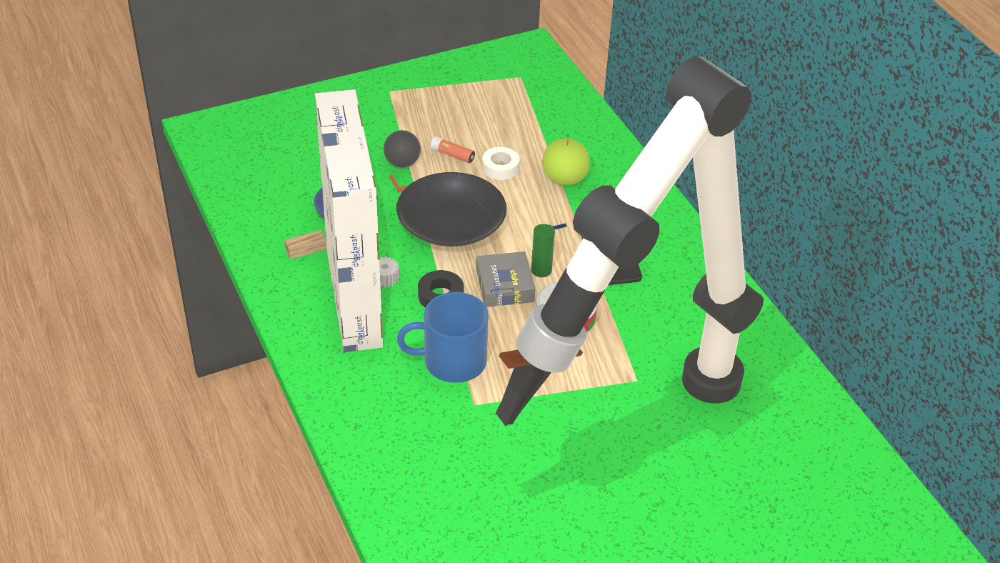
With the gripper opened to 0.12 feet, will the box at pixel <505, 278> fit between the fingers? nope
